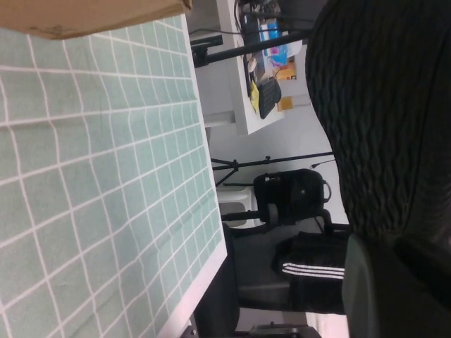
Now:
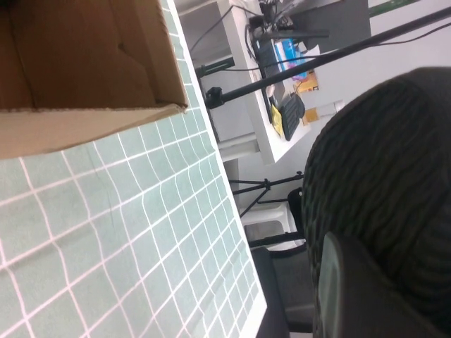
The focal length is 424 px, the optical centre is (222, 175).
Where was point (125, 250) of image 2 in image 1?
[109, 154]
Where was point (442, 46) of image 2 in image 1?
hidden
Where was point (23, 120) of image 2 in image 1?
out of view
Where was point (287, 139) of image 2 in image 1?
[262, 117]
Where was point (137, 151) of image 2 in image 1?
[127, 71]
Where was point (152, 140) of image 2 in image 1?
[142, 67]
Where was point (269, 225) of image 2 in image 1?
[232, 206]
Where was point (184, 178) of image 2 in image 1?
[167, 113]
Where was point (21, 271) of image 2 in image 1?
[20, 133]
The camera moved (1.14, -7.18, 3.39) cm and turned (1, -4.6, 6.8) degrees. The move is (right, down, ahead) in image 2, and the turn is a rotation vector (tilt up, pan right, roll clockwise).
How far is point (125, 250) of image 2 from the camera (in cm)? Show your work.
Match in image 1: (109, 154)
Lens distortion: small
Without the rotation = (109, 154) rotated by (-1, 4.6, -6.8) degrees = (144, 173)
Parallax in y = 173 - 250 = -77 px
Pixels from centre = 173 - 175 = -2 px
Depth = (focal length * move down - pixels from centre * move ahead) / parallax = (424 * (-7.18) - (-2) * 3.39) / (-77) = (-3044.32 - (-6.78)) / (-77) = -3037.54 / (-77) = 39.4 cm
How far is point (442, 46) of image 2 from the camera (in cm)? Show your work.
Match in image 1: hidden, so can't triangulate
Depth by eye: about 191.6 cm
